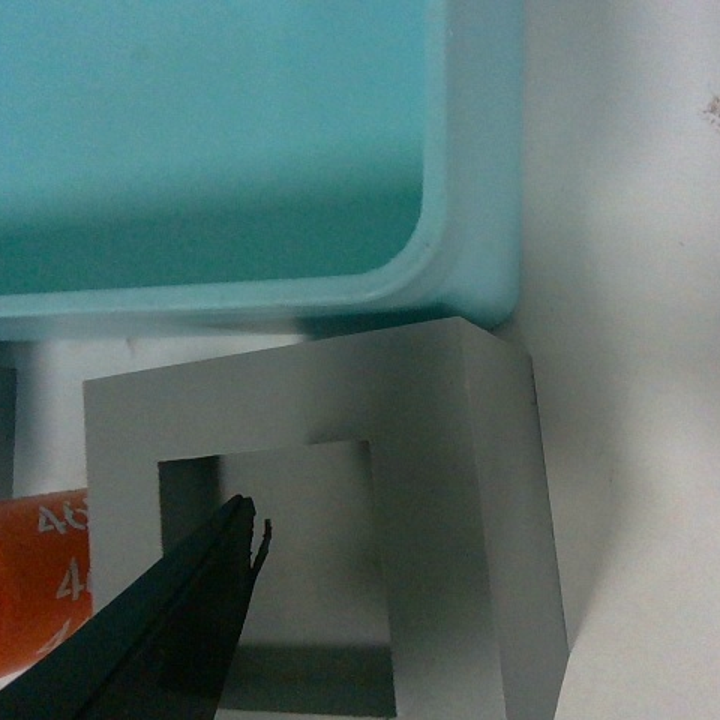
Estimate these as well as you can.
Can you tell me how I should move the hand, sideways, vertically and forward or back, to get to the orange cylinder in centimeters? Round it. Number only. Count right and down and forward as positive.

-11, +5, +2

